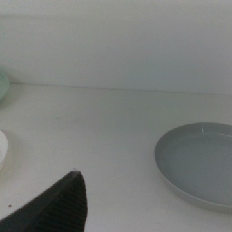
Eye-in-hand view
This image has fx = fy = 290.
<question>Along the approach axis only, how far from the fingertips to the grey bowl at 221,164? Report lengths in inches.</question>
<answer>10.4 in</answer>
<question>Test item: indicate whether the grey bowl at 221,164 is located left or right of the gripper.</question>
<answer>right</answer>
